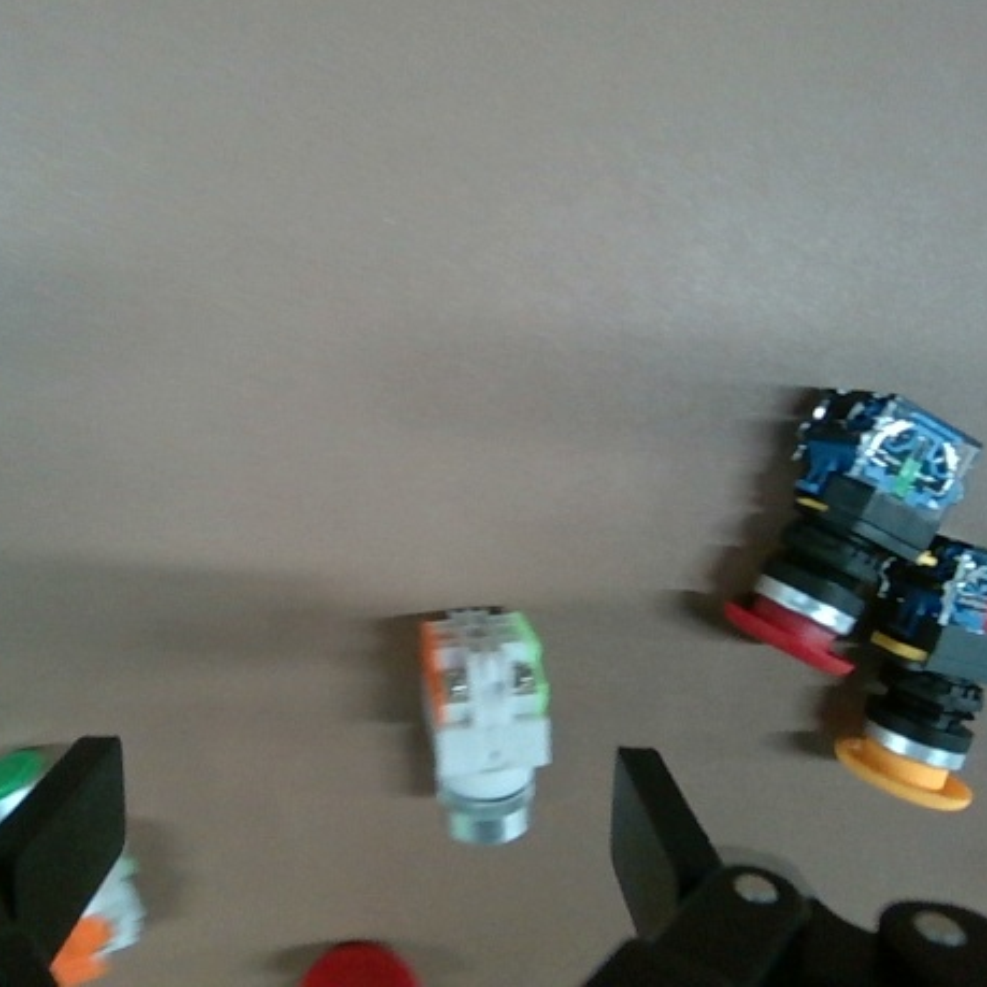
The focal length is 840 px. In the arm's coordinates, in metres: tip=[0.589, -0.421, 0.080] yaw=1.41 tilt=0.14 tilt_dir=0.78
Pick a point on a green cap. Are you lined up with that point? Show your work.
Green cap: at (16, 770)
Going straight down, the gripper lands at: (353, 637)
Offset right in the image: about -0.098 m
Offset up in the image: about -0.031 m
Image right, in the arm's axes = (cos(yaw), sin(yaw)) = (cos(1.41), sin(1.41)) = (0.160, 0.987)
Image up, in the arm's axes = (-sin(yaw), cos(yaw)) = (-0.987, 0.160)
Move = offset right * image right + offset up * image up = -0.098 * (0.160, 0.987) + (-0.031) * (-0.987, 0.160) = (0.015, -0.102) m
Target = tip + move = (0.589, -0.421) + (0.015, -0.102) = (0.604, -0.523) m
Length of the move = sqrt(0.015^2 + (-0.102)^2) = 0.103 m
Lined up (within 0.02 m)? 0.103 >= 0.02, so no
